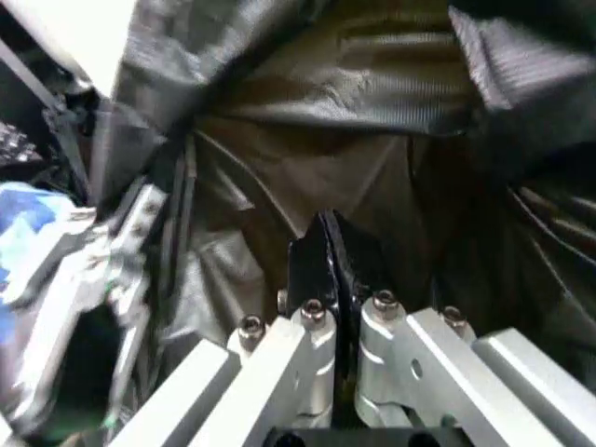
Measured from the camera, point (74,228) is 164 millimeters away.
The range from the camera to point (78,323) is 139 millimeters.
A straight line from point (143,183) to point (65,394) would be 95 millimeters long.
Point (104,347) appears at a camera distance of 154 millimeters.
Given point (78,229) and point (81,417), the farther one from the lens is point (78,229).
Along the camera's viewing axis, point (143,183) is 191 millimeters out.
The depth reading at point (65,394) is 134 millimeters.
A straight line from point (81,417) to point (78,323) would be 34 millimeters long.
